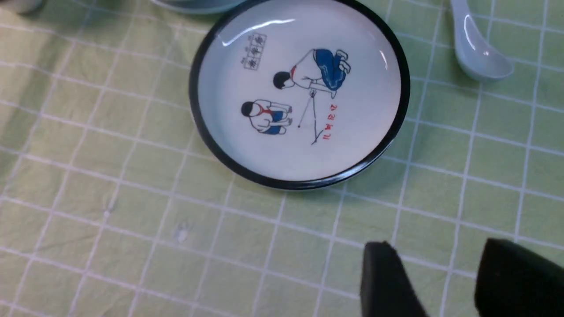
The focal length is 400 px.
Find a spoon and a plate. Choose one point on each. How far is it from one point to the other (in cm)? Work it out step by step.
Spoon: at (484, 64), depth ≈ 35.1 cm
Plate: at (300, 71), depth ≈ 36.6 cm
Offset in the image plane ≈ 16.0 cm
Depth offset = 36.6 - 35.1 = 1.5 cm
Straight-line distance = √(offset in the image plane² + depth offset²) = √(16.0² + 1.5²) = 16.1 cm
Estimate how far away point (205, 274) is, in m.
0.329
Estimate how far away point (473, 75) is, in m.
0.349
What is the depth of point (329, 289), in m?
0.322
